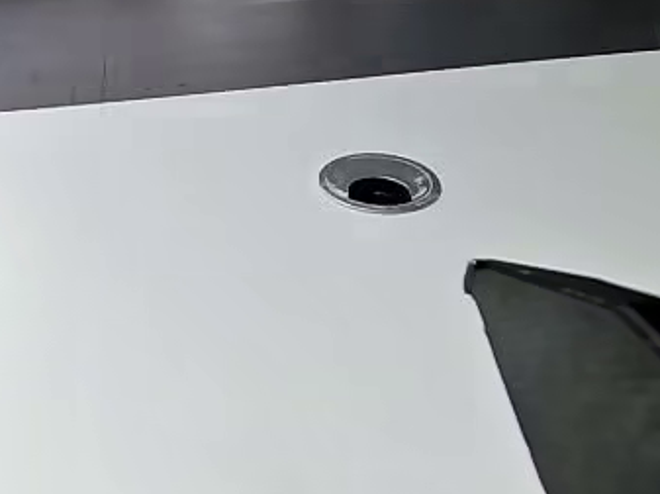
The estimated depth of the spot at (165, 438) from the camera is 19.4 cm.
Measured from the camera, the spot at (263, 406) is 20.9 cm away.
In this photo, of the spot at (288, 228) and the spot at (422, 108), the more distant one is the spot at (422, 108).
